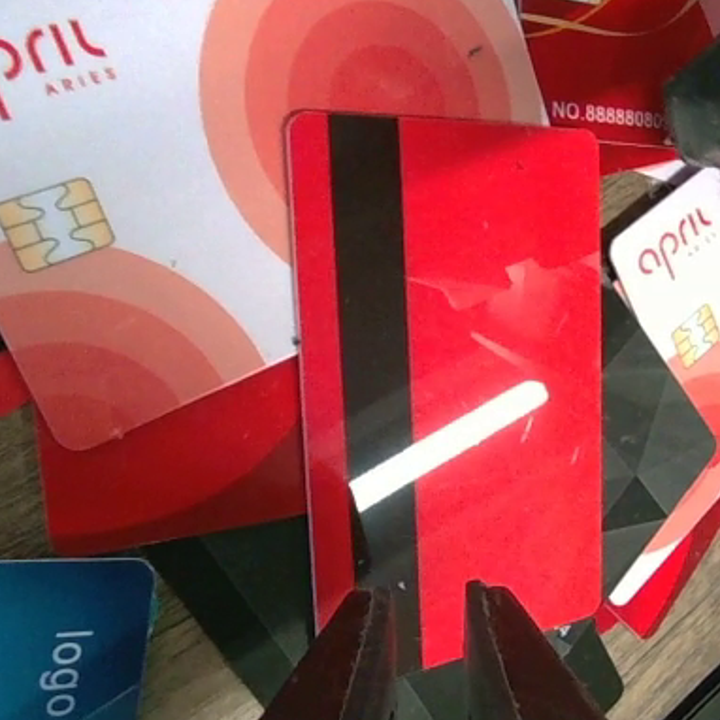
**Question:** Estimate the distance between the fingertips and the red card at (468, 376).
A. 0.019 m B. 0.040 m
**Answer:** B. 0.040 m

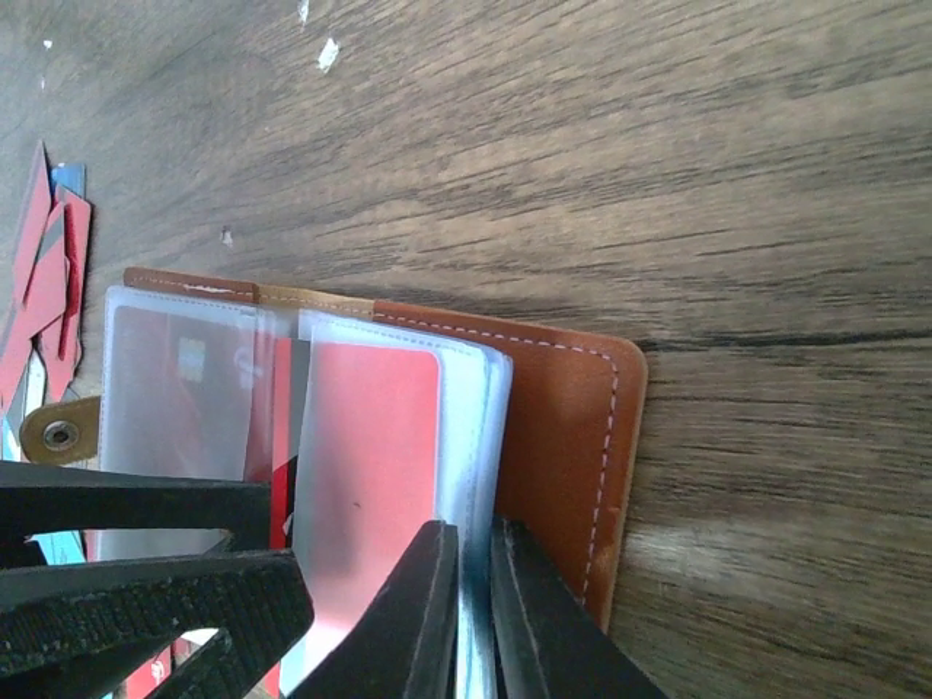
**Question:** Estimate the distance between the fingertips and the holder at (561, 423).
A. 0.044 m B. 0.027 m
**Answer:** B. 0.027 m

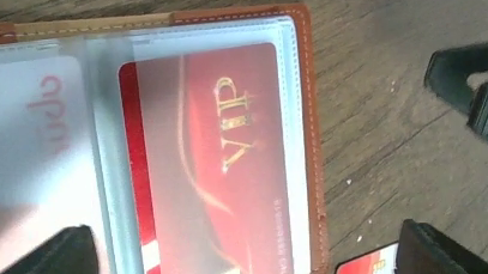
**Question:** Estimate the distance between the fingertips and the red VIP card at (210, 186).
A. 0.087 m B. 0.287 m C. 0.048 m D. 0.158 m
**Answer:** C. 0.048 m

